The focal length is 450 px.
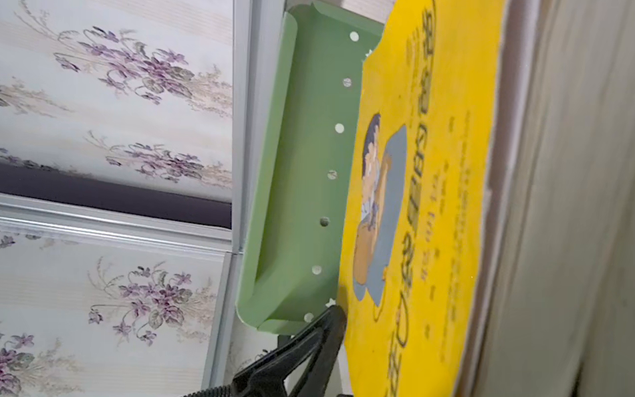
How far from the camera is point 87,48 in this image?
547mm

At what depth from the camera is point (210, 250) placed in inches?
33.51

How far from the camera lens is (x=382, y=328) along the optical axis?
0.464 ft

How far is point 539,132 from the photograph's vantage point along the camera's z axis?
0.067m

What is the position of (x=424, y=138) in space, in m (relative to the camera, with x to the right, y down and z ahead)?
(0.028, -0.015, 0.116)

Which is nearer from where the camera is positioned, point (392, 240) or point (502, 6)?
point (502, 6)

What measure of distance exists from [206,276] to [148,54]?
0.402 m

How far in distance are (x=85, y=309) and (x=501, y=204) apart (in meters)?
0.834

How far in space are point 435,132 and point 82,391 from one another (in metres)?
0.805

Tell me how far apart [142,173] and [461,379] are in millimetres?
798

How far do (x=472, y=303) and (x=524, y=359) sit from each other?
13mm

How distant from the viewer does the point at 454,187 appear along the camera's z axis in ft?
0.282

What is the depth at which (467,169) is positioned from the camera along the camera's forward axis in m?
0.079

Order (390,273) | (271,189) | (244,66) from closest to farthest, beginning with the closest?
(390,273) < (271,189) < (244,66)

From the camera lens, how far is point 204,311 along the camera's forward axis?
82.5 cm

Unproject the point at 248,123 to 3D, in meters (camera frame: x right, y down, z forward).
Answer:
(-0.054, -0.061, 0.440)

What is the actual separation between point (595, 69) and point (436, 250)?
4.6 centimetres

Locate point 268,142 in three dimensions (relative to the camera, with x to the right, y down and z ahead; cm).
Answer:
(-2.6, -3.2, 30.2)

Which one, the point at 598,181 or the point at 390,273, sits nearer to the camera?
the point at 598,181

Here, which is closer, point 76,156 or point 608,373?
point 608,373

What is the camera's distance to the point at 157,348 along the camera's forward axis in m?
0.799

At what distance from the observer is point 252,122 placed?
438 millimetres

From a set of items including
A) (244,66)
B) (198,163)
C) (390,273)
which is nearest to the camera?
(390,273)
